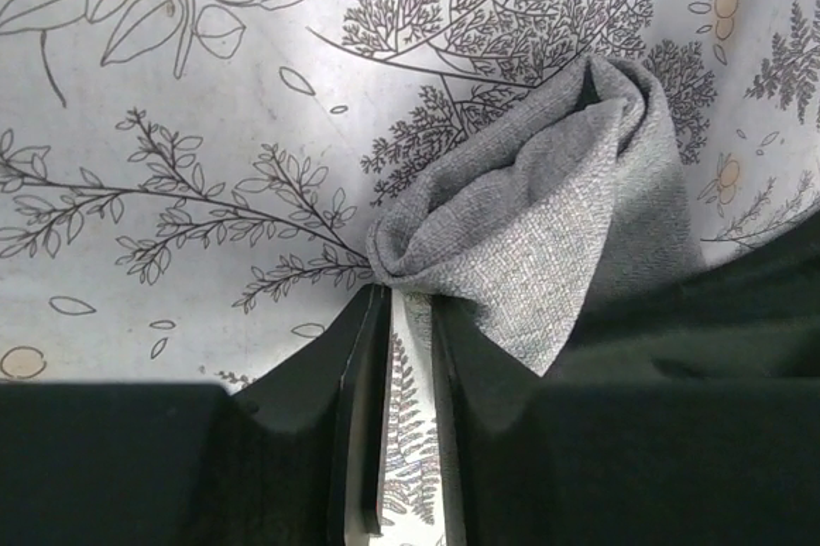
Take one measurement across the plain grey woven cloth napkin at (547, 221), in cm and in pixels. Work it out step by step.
Actual size ~ 5.5 cm
Edge pixels: (483, 130), (603, 301)
Size in the image = sqrt((603 - 483)**2 + (301 - 130)**2) = 209 px
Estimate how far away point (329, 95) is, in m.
0.129
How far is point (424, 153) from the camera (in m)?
0.146
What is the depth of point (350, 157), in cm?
13.6
